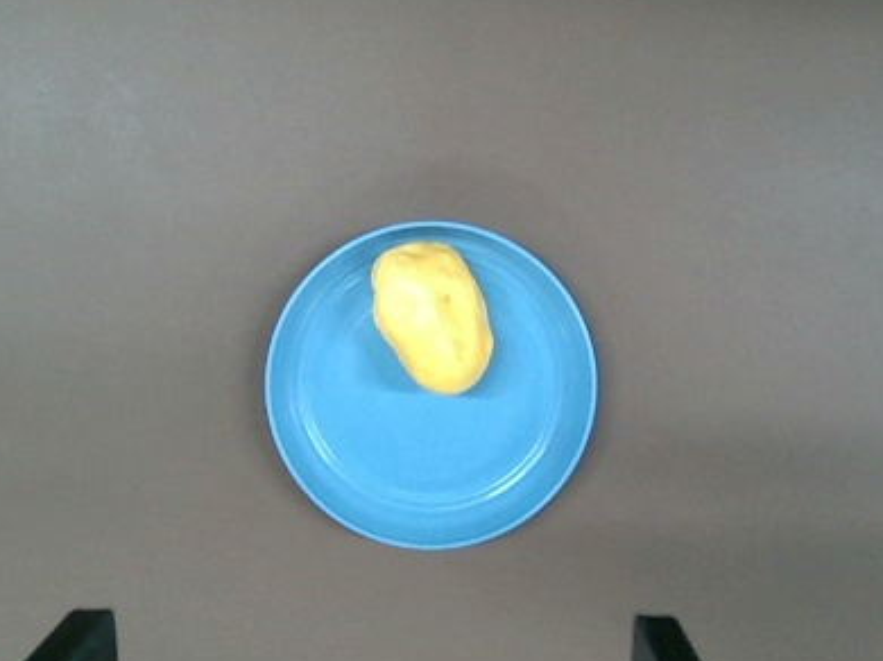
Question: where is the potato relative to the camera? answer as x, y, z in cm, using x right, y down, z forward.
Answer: -0.5, 0.1, 48.9

